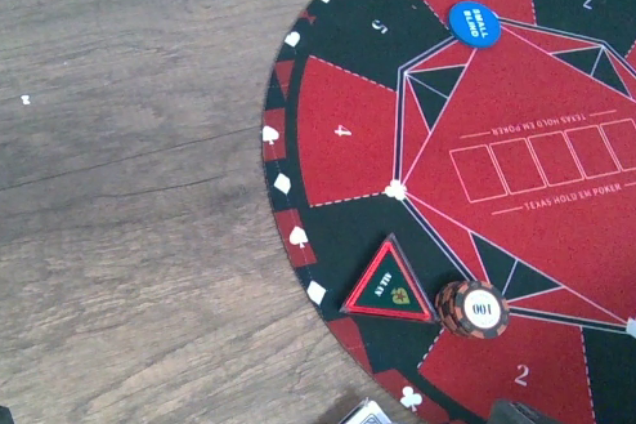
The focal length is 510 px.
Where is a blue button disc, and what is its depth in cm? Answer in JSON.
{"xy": [474, 23], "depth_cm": 44.8}
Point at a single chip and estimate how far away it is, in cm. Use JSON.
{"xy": [471, 308], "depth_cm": 34.1}
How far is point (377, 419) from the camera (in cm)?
31.3
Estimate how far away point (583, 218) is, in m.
0.401
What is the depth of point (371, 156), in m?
0.392
